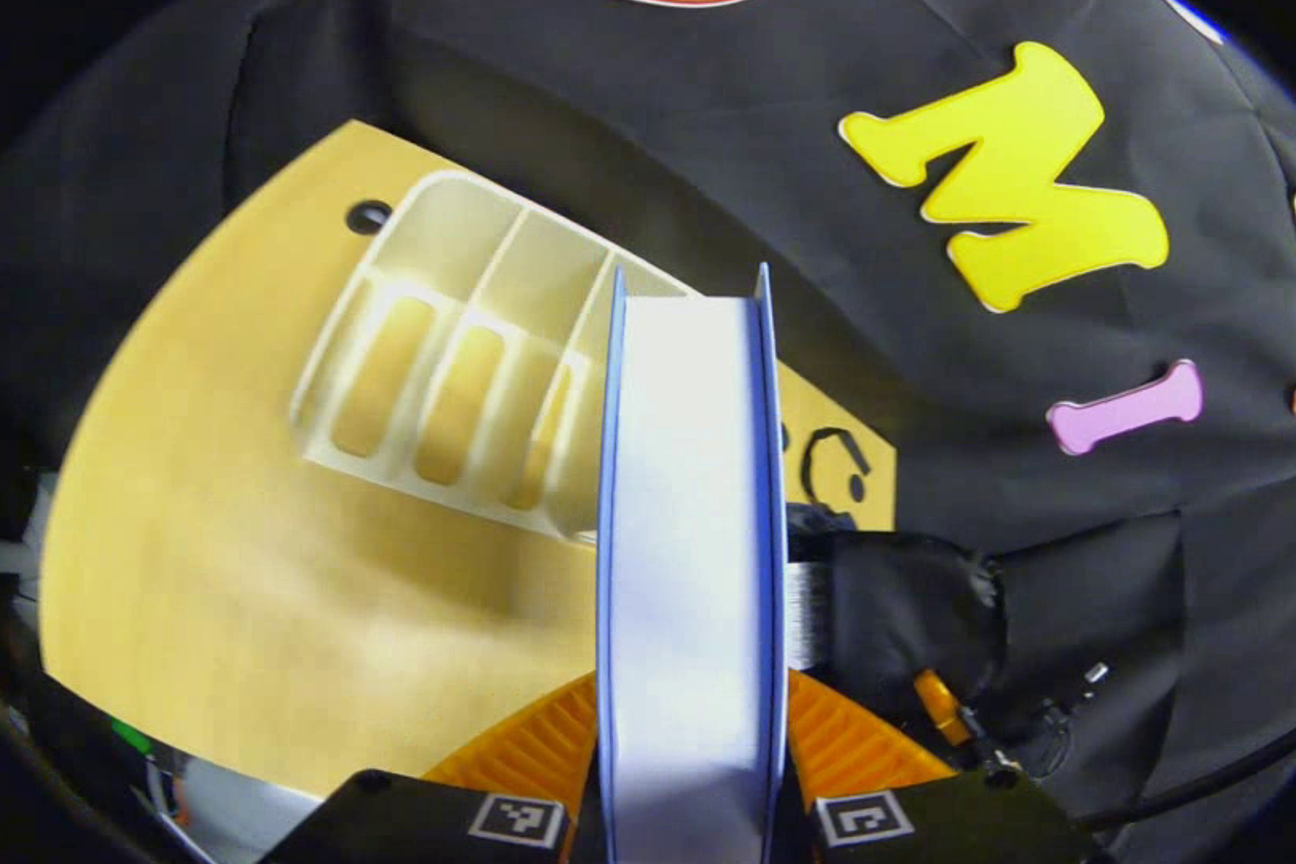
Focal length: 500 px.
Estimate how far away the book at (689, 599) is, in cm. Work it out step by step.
Actual size ≈ 4.4 cm
Edges: (597, 599), (784, 599)
Size in pixels = 784 − 597 = 187 px
Depth = focal length × actual size / size in pixels = 500 × 4.4 / 187 = 11.8 cm
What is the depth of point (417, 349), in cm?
41.5
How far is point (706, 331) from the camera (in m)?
0.140
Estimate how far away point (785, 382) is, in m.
0.767
